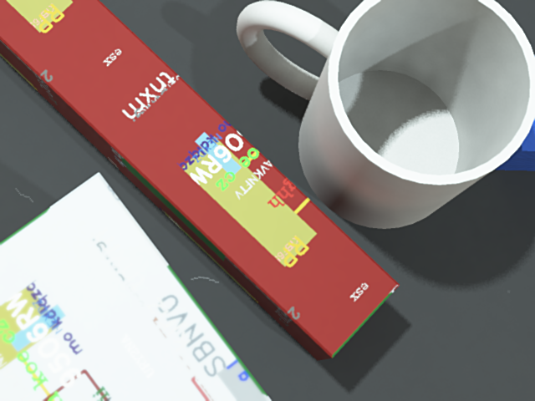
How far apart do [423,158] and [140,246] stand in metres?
0.20

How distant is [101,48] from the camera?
1.192 feet

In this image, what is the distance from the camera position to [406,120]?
40.9cm

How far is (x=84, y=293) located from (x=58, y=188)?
169mm

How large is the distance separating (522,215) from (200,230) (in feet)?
0.47

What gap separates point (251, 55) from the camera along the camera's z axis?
376 millimetres

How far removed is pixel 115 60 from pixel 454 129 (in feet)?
0.47

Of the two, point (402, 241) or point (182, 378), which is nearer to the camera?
point (182, 378)

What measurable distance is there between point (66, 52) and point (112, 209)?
0.14m

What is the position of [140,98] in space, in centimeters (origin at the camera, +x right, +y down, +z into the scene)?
(-4.7, -3.8, 36.1)

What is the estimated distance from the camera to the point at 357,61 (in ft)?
1.28

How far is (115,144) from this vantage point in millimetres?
357

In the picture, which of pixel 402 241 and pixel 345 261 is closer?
pixel 345 261

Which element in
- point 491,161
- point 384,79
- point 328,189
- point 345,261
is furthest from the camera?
point 384,79

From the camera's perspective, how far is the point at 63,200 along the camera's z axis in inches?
9.42

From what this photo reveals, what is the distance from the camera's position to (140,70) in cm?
36.3

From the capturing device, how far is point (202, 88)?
409 millimetres

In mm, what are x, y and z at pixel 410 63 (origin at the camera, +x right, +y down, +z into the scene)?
(58, -56, 398)

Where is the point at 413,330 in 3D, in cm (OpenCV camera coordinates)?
(5.9, 5.3, 39.7)

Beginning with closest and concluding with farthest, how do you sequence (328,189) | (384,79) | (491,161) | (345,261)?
(491,161)
(345,261)
(328,189)
(384,79)

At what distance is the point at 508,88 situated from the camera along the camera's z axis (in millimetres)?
343

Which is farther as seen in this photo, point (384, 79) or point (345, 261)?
point (384, 79)

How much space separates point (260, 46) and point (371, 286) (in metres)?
0.10
